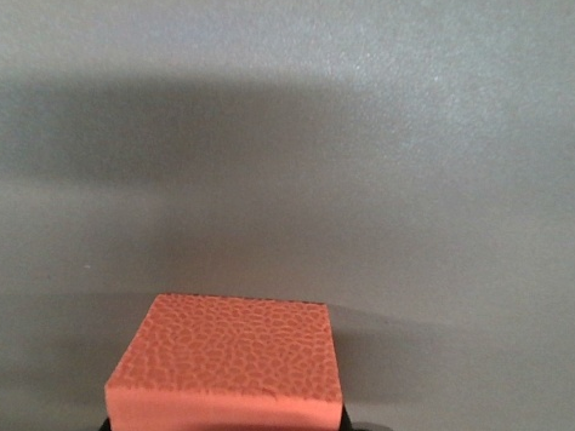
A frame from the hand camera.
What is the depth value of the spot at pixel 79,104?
5.7 inches

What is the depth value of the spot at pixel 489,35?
5.6 inches

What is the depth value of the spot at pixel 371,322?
6.3 inches

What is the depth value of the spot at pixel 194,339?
5.3 inches

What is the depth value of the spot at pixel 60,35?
5.5 inches

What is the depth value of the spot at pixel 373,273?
6.2 inches

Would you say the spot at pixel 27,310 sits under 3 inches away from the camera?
no

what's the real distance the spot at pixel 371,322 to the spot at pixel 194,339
2.4 inches

